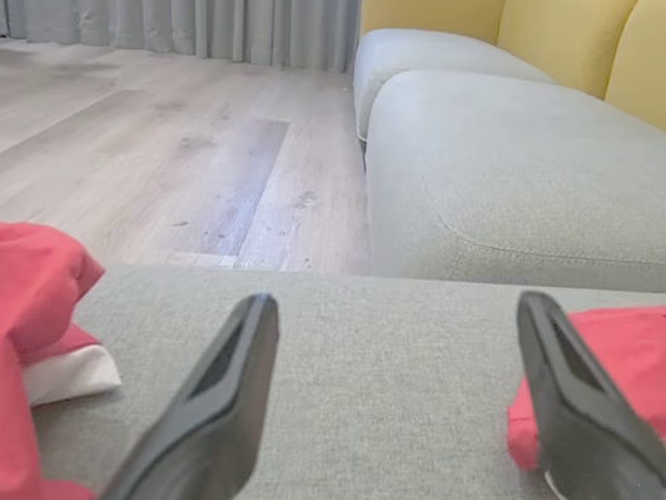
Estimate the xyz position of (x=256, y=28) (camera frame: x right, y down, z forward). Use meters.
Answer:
(-0.418, -1.229, 3.479)

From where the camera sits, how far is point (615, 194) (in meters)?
0.672

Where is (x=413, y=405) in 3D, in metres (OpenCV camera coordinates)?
(0.037, 0.071, 0.278)

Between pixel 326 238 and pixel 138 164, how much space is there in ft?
2.170

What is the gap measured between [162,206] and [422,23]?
1634 mm

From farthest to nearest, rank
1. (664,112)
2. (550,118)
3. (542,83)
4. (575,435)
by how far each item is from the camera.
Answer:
(542,83)
(664,112)
(550,118)
(575,435)

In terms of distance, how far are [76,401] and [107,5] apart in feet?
11.952

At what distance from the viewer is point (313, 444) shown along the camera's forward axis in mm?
252

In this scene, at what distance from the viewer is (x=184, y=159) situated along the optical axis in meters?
1.818

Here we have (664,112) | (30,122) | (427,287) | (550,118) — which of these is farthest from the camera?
(30,122)

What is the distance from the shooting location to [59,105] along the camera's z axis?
225.0cm

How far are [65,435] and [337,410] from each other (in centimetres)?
11.0

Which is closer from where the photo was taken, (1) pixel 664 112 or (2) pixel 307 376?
(2) pixel 307 376

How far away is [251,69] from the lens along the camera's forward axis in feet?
10.680

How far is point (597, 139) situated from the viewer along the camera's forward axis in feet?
2.940

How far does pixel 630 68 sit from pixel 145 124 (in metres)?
1.500

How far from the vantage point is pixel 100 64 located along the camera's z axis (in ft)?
9.947

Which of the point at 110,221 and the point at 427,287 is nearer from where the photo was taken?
the point at 427,287

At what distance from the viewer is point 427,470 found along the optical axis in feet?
0.783

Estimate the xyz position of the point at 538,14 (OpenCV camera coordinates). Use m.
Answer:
(0.721, -0.825, 2.095)

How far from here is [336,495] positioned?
0.228 m

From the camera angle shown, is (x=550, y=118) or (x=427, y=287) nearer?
(x=427, y=287)

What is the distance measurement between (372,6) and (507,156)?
2.095 metres
